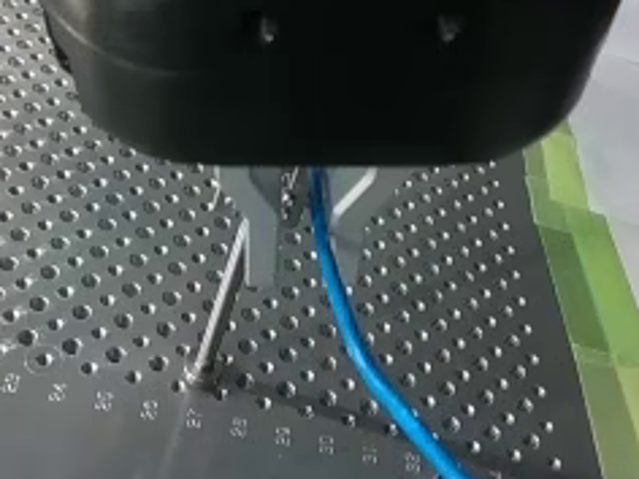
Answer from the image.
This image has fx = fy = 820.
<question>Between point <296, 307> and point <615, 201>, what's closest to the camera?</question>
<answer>point <296, 307></answer>
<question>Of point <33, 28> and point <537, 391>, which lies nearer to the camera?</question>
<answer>point <537, 391></answer>
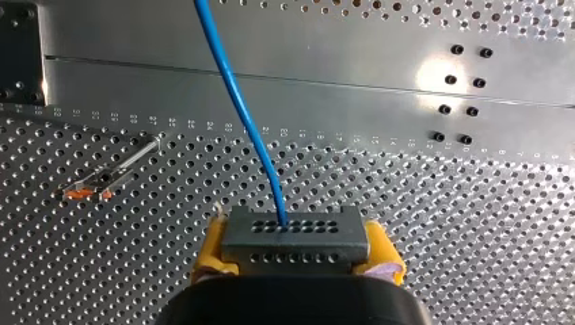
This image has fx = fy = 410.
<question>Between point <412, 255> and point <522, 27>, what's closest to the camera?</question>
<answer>point <522, 27></answer>
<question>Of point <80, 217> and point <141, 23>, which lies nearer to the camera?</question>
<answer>point <141, 23></answer>
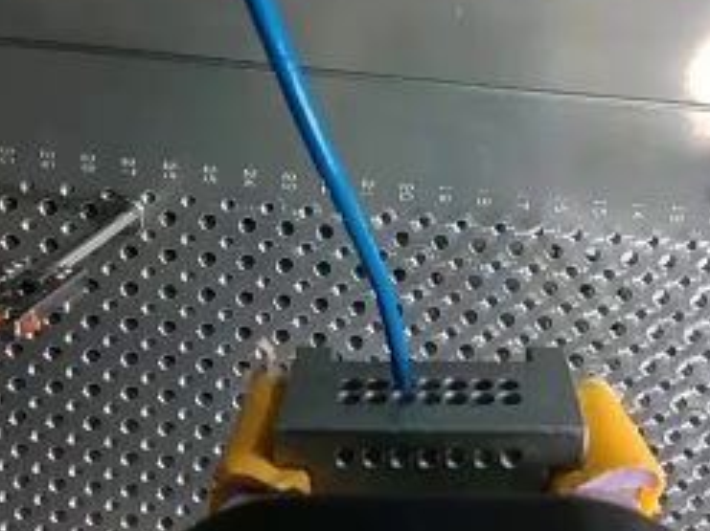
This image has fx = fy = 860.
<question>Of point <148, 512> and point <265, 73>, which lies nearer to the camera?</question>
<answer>point <265, 73></answer>
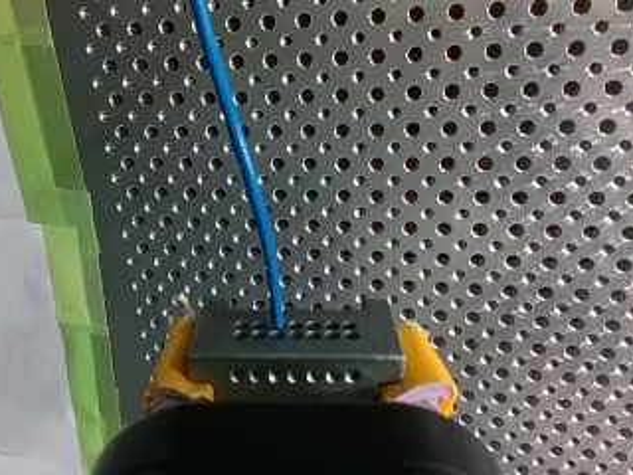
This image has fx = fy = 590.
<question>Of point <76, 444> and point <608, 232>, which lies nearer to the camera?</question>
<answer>point <608, 232></answer>
